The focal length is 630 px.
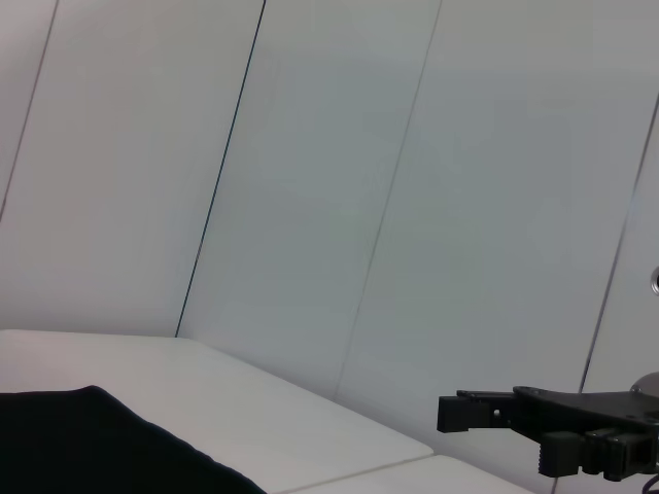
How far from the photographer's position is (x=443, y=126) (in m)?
1.02

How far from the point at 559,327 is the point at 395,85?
0.48m

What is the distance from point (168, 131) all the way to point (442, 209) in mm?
511

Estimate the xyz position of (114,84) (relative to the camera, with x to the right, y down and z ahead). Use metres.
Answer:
(-0.345, -0.276, 1.049)

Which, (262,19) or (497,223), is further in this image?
(262,19)

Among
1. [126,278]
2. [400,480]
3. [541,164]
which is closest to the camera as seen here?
[400,480]

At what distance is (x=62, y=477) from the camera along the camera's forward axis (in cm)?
52.5

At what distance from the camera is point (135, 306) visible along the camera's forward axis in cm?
114.4

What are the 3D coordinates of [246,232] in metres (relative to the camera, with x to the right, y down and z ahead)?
(-0.146, -0.036, 1.201)

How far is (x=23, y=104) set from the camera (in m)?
0.95

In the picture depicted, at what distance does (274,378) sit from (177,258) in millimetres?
304

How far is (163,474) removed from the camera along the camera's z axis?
0.58m

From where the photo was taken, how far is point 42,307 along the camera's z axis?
101.8 centimetres

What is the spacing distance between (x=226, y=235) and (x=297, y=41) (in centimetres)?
39.2

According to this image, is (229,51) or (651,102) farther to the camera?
(229,51)

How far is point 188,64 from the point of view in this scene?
45.20 inches

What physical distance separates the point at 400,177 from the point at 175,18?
1.602ft

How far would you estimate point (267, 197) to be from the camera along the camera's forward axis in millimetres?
1183

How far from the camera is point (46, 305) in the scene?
102.2 centimetres

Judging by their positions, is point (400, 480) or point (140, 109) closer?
point (400, 480)

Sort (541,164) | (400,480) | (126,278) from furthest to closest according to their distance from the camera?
(126,278) → (541,164) → (400,480)

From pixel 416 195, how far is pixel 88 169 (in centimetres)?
54.1

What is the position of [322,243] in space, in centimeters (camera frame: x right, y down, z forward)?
(0.1, -1.3, 111.1)
